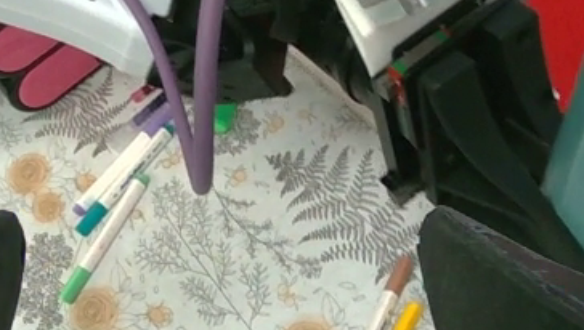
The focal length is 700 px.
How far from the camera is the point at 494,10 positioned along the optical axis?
0.944ft

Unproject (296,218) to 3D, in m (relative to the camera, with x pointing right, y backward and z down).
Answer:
(0.002, -0.574, 0.044)

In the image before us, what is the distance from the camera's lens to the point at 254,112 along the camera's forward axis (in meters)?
0.620

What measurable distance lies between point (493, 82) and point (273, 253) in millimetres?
301

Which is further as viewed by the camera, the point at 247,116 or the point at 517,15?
the point at 247,116

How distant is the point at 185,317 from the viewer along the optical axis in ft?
1.780

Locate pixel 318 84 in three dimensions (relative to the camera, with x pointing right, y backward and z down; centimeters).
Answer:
(2.2, -62.9, -7.3)

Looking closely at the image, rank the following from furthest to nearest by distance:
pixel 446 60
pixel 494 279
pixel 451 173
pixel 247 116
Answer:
pixel 247 116
pixel 451 173
pixel 446 60
pixel 494 279

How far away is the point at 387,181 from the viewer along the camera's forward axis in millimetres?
349

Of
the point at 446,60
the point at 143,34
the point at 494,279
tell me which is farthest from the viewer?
the point at 143,34

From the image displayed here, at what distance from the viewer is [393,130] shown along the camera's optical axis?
1.050 ft

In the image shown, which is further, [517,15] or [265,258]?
[265,258]

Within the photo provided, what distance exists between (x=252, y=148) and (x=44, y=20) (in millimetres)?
262

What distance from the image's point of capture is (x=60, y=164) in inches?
24.00

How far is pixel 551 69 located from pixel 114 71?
1.270 feet

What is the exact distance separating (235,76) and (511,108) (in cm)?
14.9

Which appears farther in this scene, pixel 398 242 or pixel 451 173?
pixel 398 242

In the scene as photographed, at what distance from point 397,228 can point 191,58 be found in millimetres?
258

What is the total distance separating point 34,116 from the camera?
635 mm

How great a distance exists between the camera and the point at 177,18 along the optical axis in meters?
0.374

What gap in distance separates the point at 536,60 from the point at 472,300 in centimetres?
19.7

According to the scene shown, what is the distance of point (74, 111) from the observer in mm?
634

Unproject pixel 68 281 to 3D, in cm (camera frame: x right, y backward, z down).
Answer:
(-18.4, -55.8, 9.5)
